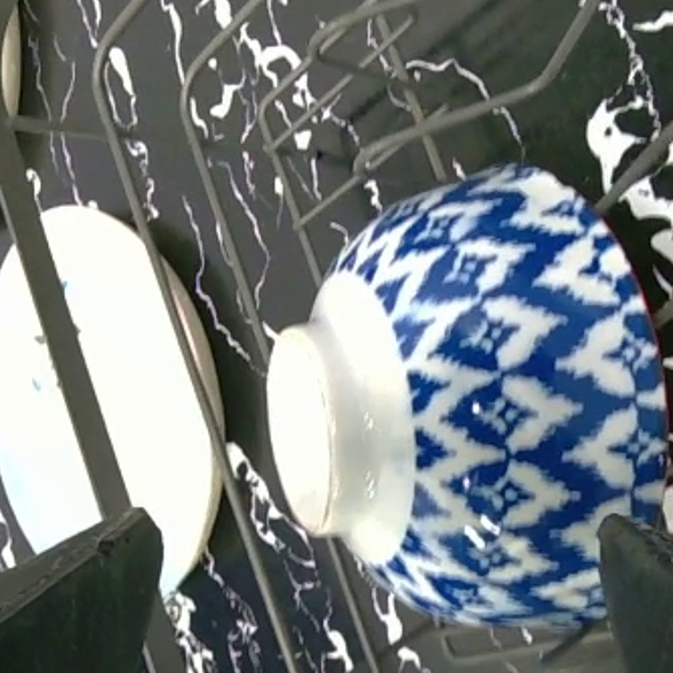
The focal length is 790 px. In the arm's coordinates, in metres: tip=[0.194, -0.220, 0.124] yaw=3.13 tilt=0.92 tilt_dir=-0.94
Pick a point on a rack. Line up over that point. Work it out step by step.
Rack: pixel (372, 63)
Going straight down, the gripper lands at: (422, 520)
Error right in the image ≈ -0.097 m
Error up in the image ≈ 0.126 m
Image right, in the arm's axes = (cos(yaw), sin(yaw)) = (cos(3.13), sin(3.13)) = (-1.000, 0.012)
Image up, in the arm's axes = (-sin(yaw), cos(yaw)) = (-0.012, -1.000)
Move = error right × image right + error up × image up = -0.097 × (-1.000, 0.012) + 0.126 × (-0.012, -1.000) = (0.095, -0.127) m
New position = tip + move = (0.194, -0.220) + (0.095, -0.127) = (0.289, -0.347) m
Distance to move = √(0.095² + (-0.127)²) = 0.159 m
Lined up to begin with (within 0.02 m)? 0.159 ≥ 0.02, so no
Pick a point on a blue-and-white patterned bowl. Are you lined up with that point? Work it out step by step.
Blue-and-white patterned bowl: pixel (465, 401)
Going straight down, the gripper lands at: (422, 520)
Error right in the image ≈ 0.010 m
Error up in the image ≈ 0.025 m
Image right, in the arm's axes = (cos(yaw), sin(yaw)) = (cos(3.13), sin(3.13)) = (-1.000, 0.012)
Image up, in the arm's axes = (-sin(yaw), cos(yaw)) = (-0.012, -1.000)
Move = error right × image right + error up × image up = 0.010 × (-1.000, 0.012) + 0.025 × (-0.012, -1.000) = (-0.010, -0.025) m
New position = tip + move = (0.194, -0.220) + (-0.010, -0.025) = (0.184, -0.245) m
Distance to move = √((-0.010)² + (-0.025)²) = 0.027 m
Lined up (within 0.02 m)? 0.027 ≥ 0.02, so no
